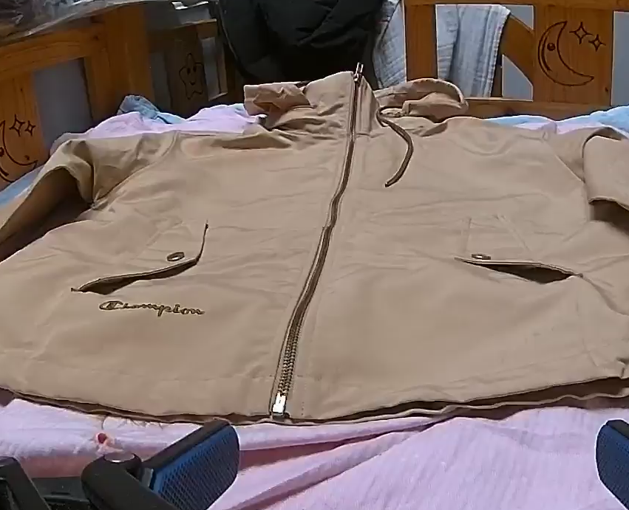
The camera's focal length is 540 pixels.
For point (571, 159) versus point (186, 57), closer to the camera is point (571, 159).
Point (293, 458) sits 0.25 m from the camera.
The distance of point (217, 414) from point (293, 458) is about 0.05 m.
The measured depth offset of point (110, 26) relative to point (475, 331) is 0.57 m.
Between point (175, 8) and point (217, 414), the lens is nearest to point (217, 414).
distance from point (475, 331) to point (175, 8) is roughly 1.12 m
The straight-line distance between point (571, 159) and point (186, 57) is 0.92 m.
